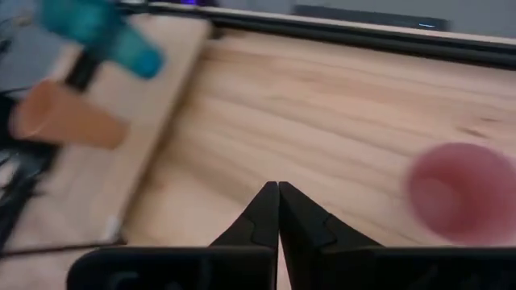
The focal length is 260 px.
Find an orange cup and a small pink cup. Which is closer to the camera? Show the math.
Orange cup: pixel (54, 118), depth ≈ 34.1 cm
Small pink cup: pixel (461, 185), depth ≈ 27.4 cm
Compare the depths: 27.4 < 34.1
Closer to the camera: small pink cup
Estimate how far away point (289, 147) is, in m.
0.377
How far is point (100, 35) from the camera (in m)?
0.359
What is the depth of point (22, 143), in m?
0.543
